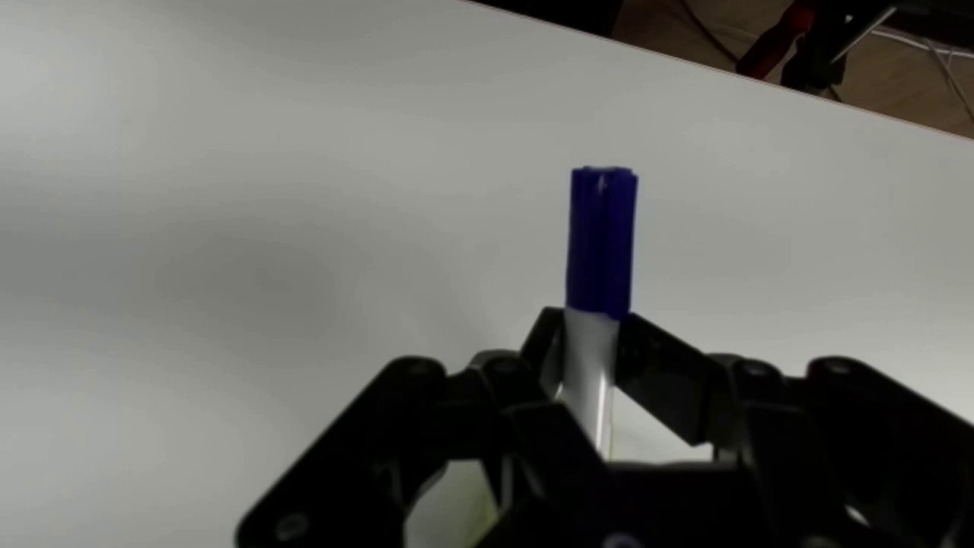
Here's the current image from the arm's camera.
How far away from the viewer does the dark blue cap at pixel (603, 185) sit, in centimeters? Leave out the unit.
15.1
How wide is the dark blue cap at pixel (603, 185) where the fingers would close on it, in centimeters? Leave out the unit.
1.7
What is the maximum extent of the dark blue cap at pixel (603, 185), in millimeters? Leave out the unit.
40
